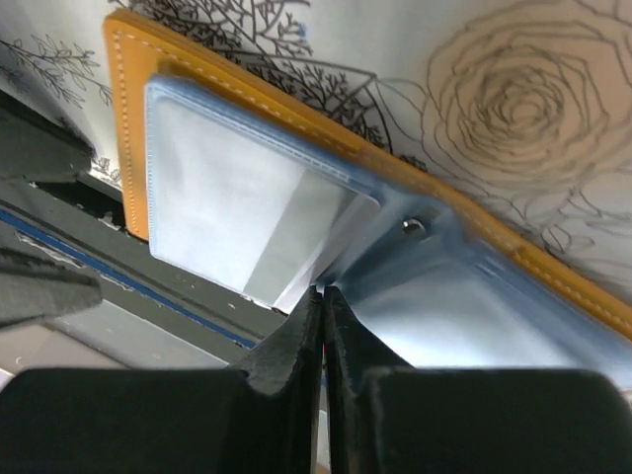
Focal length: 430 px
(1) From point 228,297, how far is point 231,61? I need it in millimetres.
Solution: 135 mm.
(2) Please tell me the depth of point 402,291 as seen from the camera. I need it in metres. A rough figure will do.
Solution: 0.12 m.
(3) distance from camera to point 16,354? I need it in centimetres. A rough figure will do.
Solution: 50 cm.
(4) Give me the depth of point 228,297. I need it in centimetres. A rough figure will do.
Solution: 21 cm.
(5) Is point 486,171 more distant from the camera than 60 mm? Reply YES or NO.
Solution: YES.
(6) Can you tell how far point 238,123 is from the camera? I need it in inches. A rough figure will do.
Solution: 4 in.
